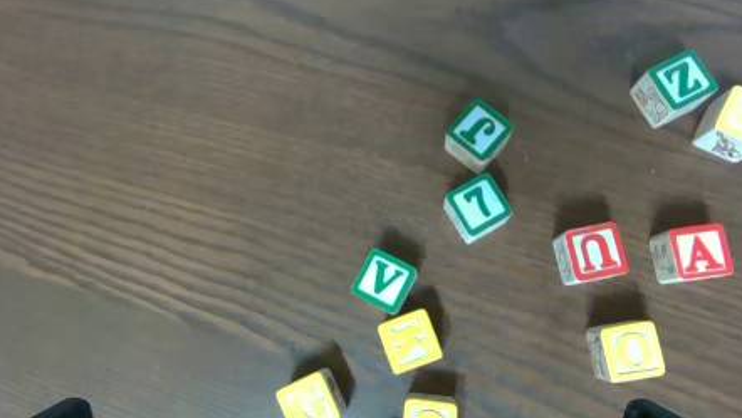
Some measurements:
object width the green cube at (475, 203): 3.4 cm.
